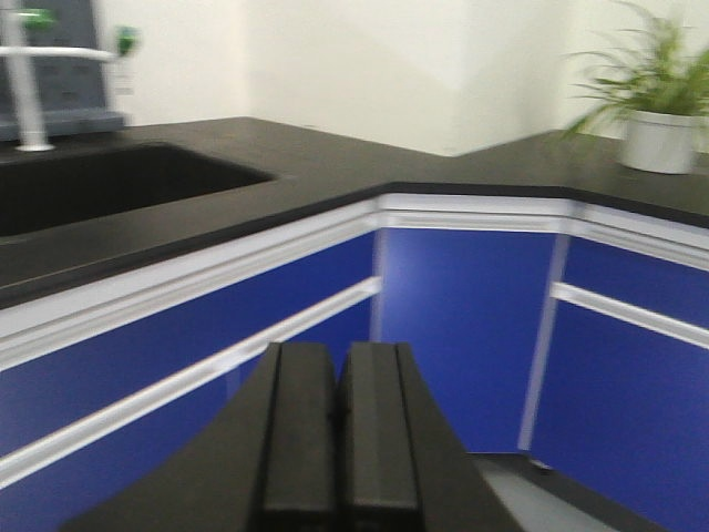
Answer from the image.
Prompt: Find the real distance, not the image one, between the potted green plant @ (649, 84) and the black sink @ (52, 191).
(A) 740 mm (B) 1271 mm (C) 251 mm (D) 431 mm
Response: B

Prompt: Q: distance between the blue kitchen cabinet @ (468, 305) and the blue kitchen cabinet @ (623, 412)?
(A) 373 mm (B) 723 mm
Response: A

